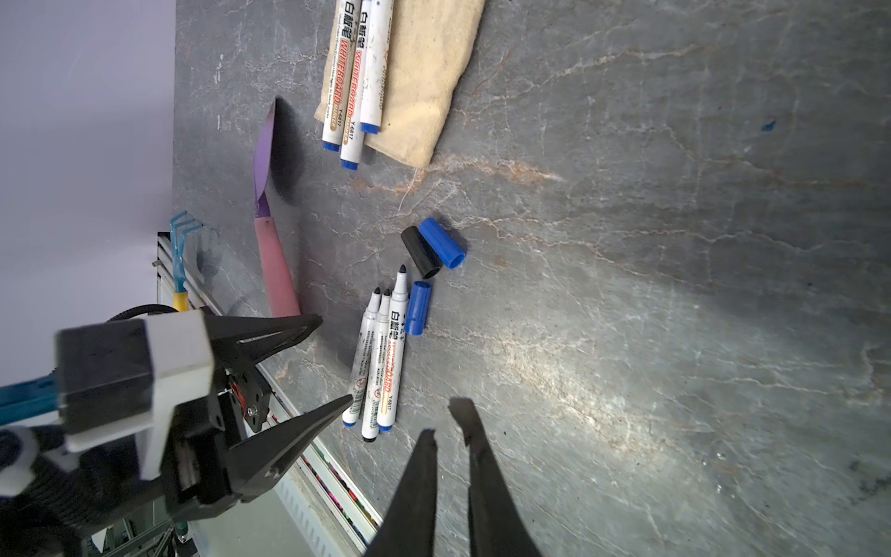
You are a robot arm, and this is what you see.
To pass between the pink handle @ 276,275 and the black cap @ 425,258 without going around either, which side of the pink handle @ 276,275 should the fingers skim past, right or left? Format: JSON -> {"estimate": "right"}
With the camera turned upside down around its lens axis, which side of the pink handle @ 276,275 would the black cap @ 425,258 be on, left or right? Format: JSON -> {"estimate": "left"}
